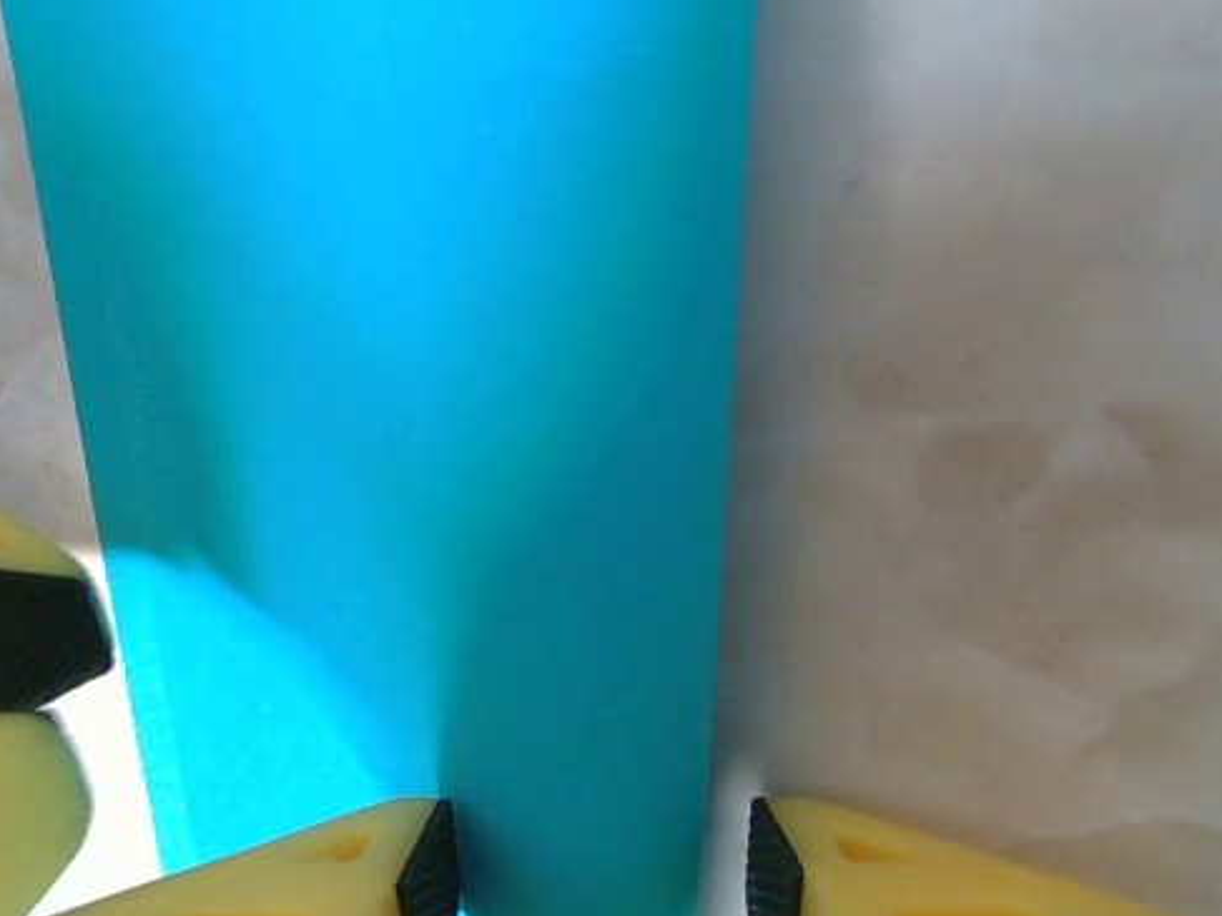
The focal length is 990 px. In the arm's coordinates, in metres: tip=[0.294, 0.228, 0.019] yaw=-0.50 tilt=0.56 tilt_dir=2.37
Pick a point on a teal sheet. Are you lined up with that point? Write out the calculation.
Teal sheet: pixel (387, 134)
Where the gripper would land: (624, 822)
Error right in the picture ≈ -0.023 m
Error up in the picture ≈ 0.065 m
Picture right, in the arm's axes = (cos(yaw), sin(yaw)) = (cos(-0.50), sin(-0.50)) = (0.878, -0.479)
Picture up, in the arm's axes = (-sin(yaw), cos(yaw)) = (0.479, 0.878)
Move = error right × picture right + error up × picture up = -0.023 × (0.878, -0.479) + 0.065 × (0.479, 0.878) = (0.011, 0.068) m
Target = tip + move = (0.294, 0.228) + (0.011, 0.068) = (0.305, 0.296) m
Length of the move = √(0.011² + 0.068²) = 0.069 m
Lined up (within 0.02 m)? 0.069 ≥ 0.02, so no
